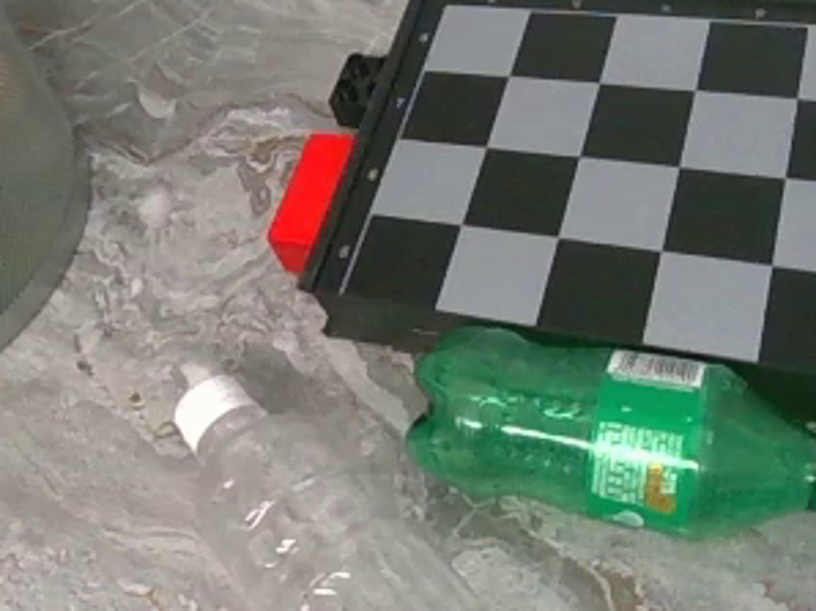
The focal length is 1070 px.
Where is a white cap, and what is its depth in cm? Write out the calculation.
Location: (217, 393)
Edge pixels: (179, 430), (236, 383)
Size in pixels = sqrt((236 - 179)^2 + (430 - 383)^2) = 74 px
True size: about 2.9 cm
Depth = focal length * true size / size in pixels = 1070 * 2.9 / 74 = 41.9 cm
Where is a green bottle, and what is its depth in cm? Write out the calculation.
Location: (661, 445)
Edge pixels: (637, 522), (668, 358)
Size in pixels = sqrt((668 - 637)^2 + (522 - 358)^2) = 167 px
True size: about 5.6 cm
Depth = focal length * true size / size in pixels = 1070 * 5.6 / 167 = 35.9 cm
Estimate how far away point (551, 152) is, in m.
0.443
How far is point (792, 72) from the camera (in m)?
0.434
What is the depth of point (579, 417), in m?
0.358
